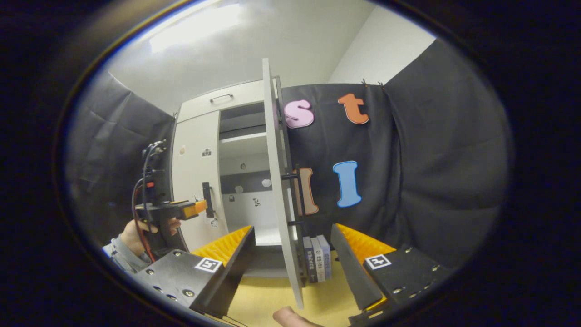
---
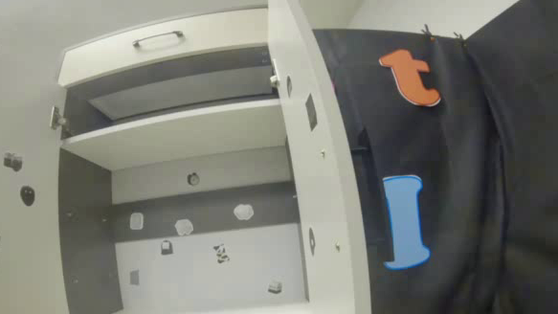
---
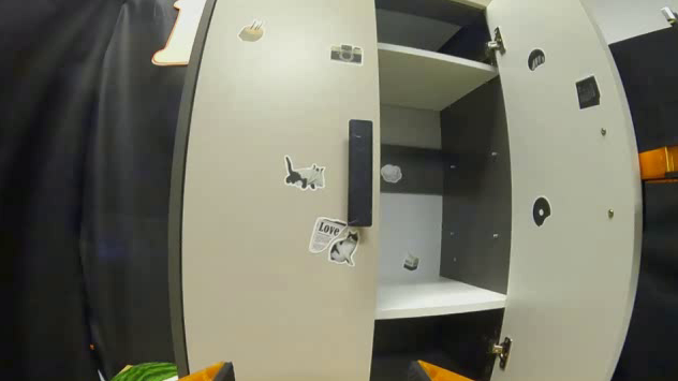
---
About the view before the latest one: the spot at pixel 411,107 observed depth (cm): 94.3
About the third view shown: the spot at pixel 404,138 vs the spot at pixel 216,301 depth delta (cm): 39.1
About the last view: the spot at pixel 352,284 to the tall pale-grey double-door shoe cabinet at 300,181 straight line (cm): 16.0
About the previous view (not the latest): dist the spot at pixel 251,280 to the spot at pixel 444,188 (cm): 65.6
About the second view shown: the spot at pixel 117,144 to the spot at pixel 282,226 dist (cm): 46.2
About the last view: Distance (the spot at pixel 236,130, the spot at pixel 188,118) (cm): 6.5
